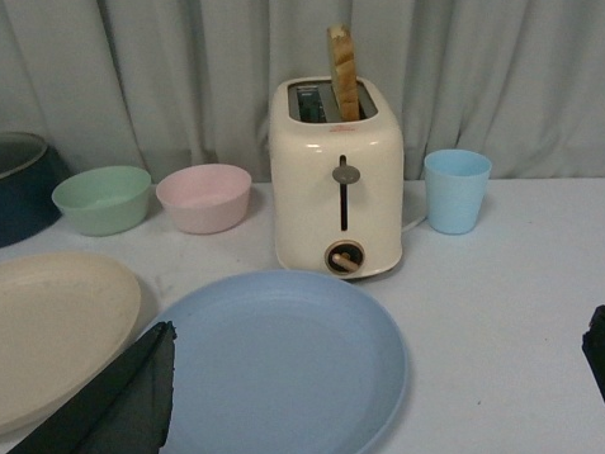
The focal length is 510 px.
How far is pixel column 175, row 261 from where the picture was taken?
Answer:
About 58.0 cm
Which one is closer to the lens, pixel column 64, row 231 or pixel column 350, row 345, in this image?
Answer:
Pixel column 350, row 345
is pixel column 510, row 416 more distant from the lens than pixel column 26, row 250
(yes/no)
Answer:
No
Please determine how far apart pixel column 65, row 207 and pixel column 350, row 345 are.
Answer:
About 37.9 cm
Find out if pixel column 65, row 207 is farther than 40 cm from the camera
(yes/no)
Answer:
Yes
Report the depth value at pixel column 496, row 443.
Answer:
About 36.6 cm
